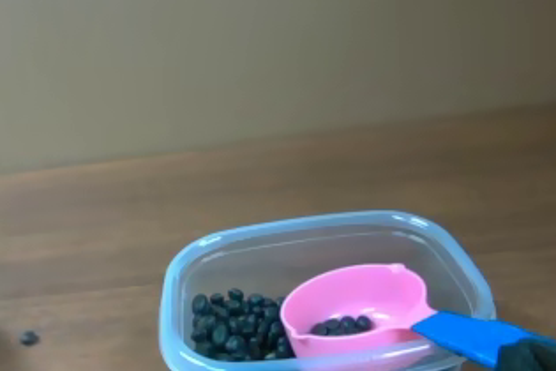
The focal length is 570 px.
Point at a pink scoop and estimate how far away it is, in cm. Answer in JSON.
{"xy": [380, 292], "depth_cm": 31.7}
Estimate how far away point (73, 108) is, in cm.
61.4
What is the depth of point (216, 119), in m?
0.628
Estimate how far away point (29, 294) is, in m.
0.431
